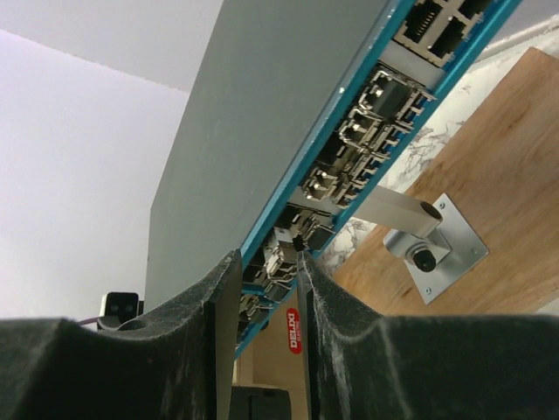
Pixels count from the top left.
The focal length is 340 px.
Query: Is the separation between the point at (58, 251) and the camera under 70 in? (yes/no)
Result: yes
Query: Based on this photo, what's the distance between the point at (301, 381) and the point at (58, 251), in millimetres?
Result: 580 mm
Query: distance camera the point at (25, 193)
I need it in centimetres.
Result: 71.1 cm
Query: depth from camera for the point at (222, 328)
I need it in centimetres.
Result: 10.9 cm
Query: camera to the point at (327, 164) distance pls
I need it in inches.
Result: 5.5 in
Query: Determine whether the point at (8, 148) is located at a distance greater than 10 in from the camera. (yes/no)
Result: yes
